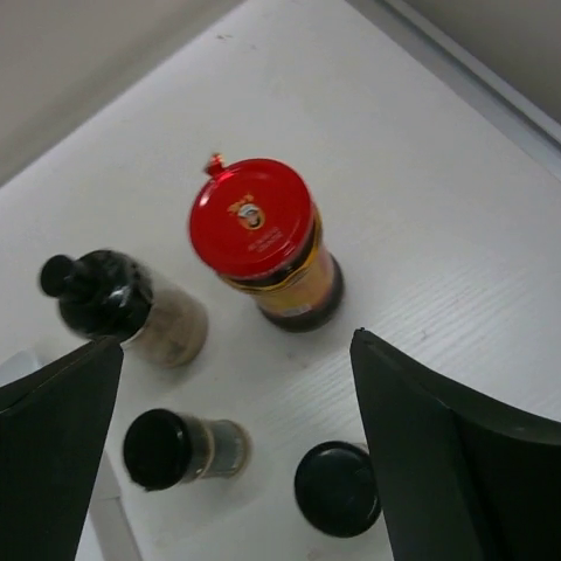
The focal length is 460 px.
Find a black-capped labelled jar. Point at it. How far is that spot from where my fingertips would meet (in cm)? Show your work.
Where the fingertips would meet: pixel (234, 344), depth ≈ 14.9 cm
Black-capped labelled jar: pixel (171, 449), depth ≈ 23.6 cm
Ahead = object depth - fingertip depth = 23.6 - 14.9 = 8.7 cm
Right of the fingertips ≈ -3.6 cm
Down from the fingertips ≈ 6.6 cm
Distance = √(ahead² + right² + down²) = √(8.7² + (-3.6)² + 6.6²) = 11.5 cm
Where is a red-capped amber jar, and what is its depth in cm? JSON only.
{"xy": [256, 227], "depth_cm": 22.7}
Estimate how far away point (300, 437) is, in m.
0.32
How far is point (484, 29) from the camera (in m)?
0.39
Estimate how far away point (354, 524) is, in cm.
20.2
